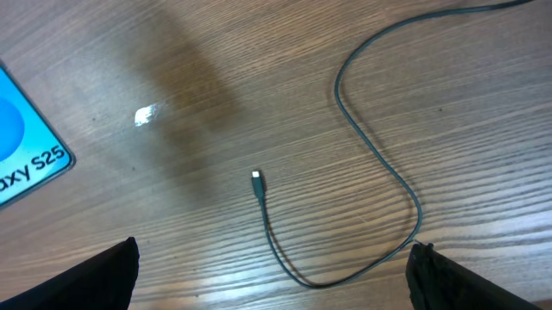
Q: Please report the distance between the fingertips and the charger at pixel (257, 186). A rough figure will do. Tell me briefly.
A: Approximately 0.23 m.
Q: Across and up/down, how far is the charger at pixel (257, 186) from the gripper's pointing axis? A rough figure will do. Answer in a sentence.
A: Go 0.02 m to the left and 0.10 m down.
